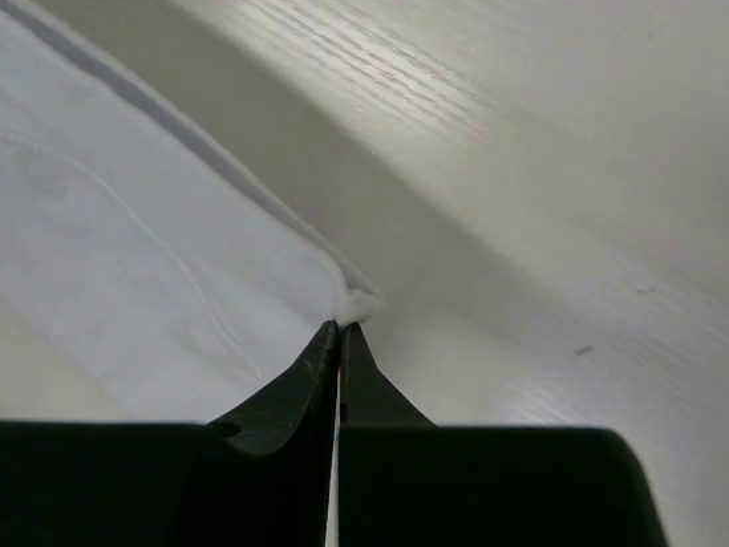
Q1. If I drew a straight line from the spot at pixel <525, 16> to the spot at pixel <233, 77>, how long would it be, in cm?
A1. 13.4

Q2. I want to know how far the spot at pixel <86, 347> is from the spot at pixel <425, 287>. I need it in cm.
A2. 21.8

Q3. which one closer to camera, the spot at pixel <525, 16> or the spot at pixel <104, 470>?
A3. spot at pixel <104, 470>

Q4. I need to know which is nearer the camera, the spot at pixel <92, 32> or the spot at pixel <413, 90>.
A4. spot at pixel <413, 90>

